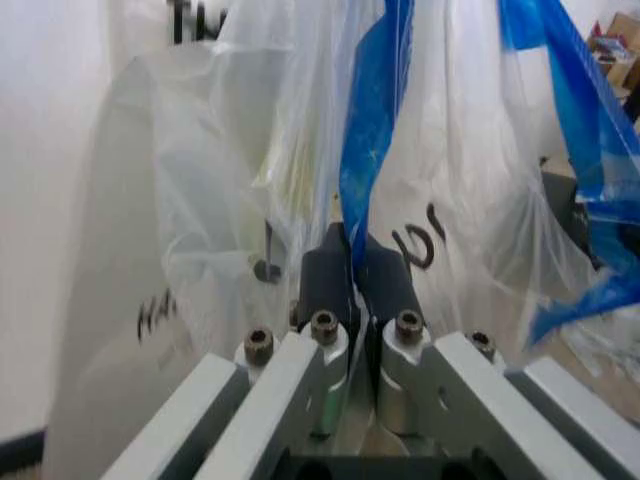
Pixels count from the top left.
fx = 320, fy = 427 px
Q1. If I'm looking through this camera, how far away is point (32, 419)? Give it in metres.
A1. About 0.422 metres

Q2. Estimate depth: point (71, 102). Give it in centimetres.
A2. About 28.1 centimetres

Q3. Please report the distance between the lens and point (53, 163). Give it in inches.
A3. About 11.7 inches

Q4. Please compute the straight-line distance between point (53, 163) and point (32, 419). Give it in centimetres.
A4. About 28.9 centimetres

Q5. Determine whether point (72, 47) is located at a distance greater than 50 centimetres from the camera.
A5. No

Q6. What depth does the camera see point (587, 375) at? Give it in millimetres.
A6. About 795 millimetres

